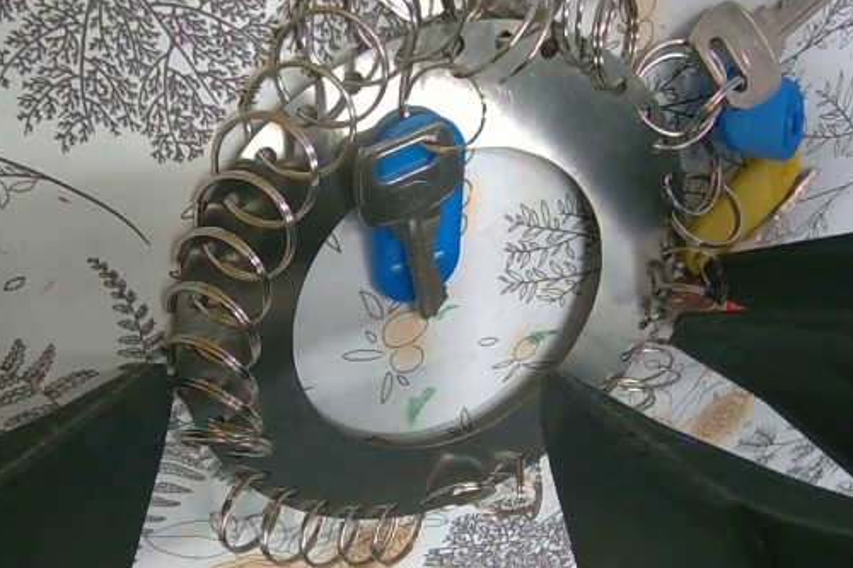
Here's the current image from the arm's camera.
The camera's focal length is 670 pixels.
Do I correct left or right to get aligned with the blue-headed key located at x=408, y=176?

Right

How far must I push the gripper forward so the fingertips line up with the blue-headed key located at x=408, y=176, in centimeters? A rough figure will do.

3 cm

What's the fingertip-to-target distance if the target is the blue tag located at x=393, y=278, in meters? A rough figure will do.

0.03 m

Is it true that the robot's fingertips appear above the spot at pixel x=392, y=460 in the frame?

Yes

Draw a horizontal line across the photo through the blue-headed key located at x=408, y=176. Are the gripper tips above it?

No

